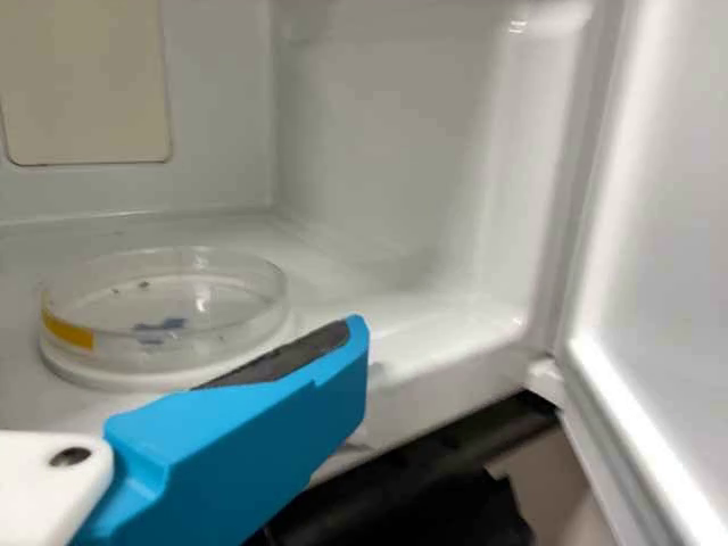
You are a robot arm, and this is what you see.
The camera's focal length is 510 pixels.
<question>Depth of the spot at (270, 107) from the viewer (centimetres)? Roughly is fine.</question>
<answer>38 cm</answer>
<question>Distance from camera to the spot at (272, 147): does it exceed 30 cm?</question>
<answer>yes</answer>
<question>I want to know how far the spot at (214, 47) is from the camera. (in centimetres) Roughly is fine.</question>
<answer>35 cm</answer>
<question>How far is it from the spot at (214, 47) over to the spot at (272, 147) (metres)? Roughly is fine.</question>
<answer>0.08 m</answer>
